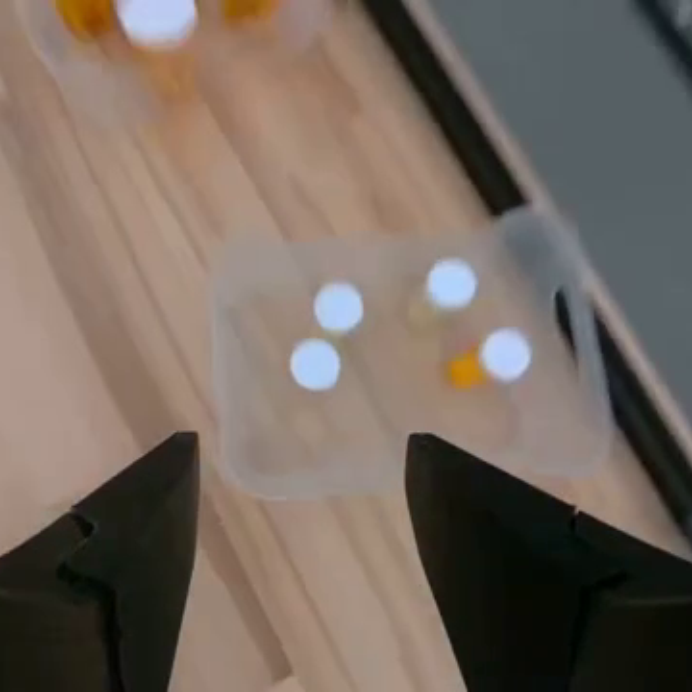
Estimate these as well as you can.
Ignore everything else; how wide is the round white cap at (314, 358)? (Unit: centimeters) Reply in plain English.
Roughly 2.5 cm.
